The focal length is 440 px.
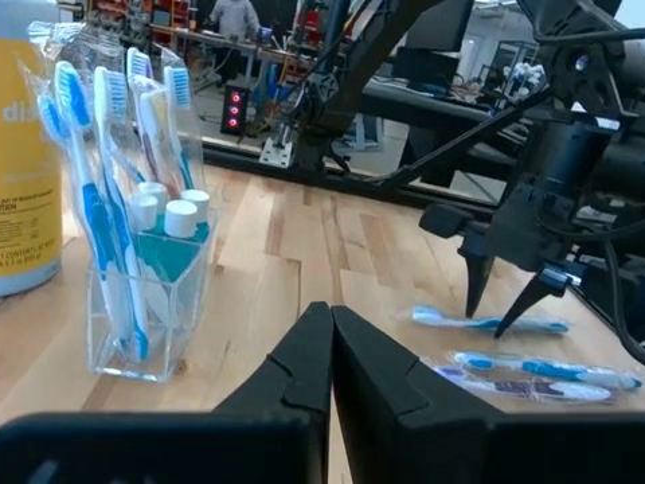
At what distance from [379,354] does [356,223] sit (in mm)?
539

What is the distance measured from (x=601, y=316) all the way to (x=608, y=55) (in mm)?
315

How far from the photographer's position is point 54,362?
26.6 cm

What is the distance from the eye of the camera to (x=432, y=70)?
4.010ft

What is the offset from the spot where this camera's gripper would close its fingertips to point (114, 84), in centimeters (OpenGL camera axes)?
(-11.9, 10.9, -12.7)

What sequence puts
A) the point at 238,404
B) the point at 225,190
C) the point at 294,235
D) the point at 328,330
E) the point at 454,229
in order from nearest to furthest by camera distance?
the point at 238,404 → the point at 328,330 → the point at 454,229 → the point at 294,235 → the point at 225,190

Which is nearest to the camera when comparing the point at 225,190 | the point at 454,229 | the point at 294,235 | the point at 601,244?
the point at 601,244

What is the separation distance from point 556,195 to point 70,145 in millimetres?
365

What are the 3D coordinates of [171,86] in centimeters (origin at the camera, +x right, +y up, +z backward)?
(-10.4, 10.7, -29.2)

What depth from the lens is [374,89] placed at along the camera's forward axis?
1.026 meters

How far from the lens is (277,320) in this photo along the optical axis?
36.7cm

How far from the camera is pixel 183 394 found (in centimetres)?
26.9

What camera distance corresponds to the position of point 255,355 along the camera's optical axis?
320 mm

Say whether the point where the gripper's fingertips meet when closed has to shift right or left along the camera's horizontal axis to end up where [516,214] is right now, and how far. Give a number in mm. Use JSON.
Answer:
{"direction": "right", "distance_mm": 160}

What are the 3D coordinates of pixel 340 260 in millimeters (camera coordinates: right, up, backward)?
(20, -21, -504)

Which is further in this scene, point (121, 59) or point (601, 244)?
point (601, 244)

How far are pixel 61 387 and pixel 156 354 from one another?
6.1 cm

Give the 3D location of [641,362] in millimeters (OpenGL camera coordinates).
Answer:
(305, -116, -437)

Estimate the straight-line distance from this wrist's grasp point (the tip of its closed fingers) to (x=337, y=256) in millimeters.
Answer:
404

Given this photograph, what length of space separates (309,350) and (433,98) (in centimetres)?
108.0

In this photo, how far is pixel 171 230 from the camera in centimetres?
30.0

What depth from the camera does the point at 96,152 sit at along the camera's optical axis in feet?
0.759

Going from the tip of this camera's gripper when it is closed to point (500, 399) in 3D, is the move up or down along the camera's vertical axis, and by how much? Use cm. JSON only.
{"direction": "down", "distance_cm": 10.3}

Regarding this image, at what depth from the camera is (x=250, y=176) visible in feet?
2.244

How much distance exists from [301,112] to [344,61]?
0.109 meters

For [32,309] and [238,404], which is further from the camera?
[32,309]
